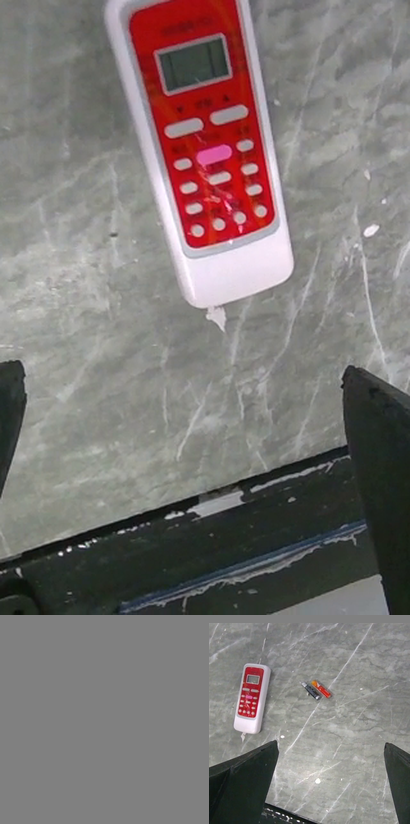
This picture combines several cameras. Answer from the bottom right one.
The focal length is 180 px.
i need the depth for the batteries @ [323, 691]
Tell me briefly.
Measured from the camera, the batteries @ [323, 691] is 32.2 cm away.
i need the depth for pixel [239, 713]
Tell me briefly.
Measured from the camera, pixel [239, 713] is 37.4 cm away.
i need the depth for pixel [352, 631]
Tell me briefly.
Measured from the camera, pixel [352, 631] is 31.6 cm away.
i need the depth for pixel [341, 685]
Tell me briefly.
Measured from the camera, pixel [341, 685] is 32.1 cm away.
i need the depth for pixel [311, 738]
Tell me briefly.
Measured from the camera, pixel [311, 738] is 33.8 cm away.
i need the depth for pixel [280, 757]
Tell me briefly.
Measured from the camera, pixel [280, 757] is 36.0 cm away.
